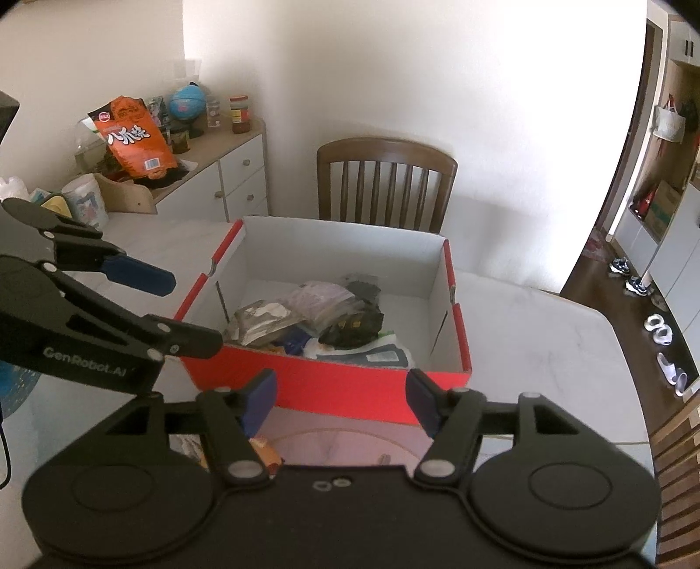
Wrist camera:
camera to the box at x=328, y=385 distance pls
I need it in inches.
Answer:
11.3 inches
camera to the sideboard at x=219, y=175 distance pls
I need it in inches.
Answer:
34.4 inches
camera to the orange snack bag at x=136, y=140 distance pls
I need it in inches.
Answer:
22.1 inches
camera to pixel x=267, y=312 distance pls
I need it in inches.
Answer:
14.8 inches
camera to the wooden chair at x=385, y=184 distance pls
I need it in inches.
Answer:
42.3 inches
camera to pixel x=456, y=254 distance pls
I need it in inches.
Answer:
48.7 inches
